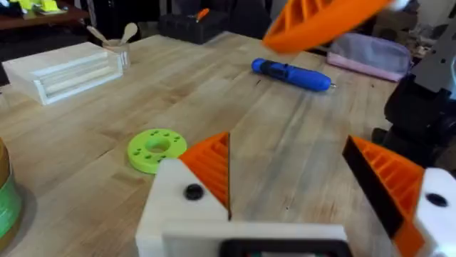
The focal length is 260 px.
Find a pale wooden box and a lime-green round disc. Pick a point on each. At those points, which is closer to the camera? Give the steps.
Pale wooden box: at (53, 74), depth ≈ 50.3 cm
Lime-green round disc: at (157, 143), depth ≈ 41.6 cm
Compare the depths: 41.6 < 50.3
Answer: lime-green round disc
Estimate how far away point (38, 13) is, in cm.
127.1
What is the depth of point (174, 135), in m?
0.423
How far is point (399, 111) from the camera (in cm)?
37.3
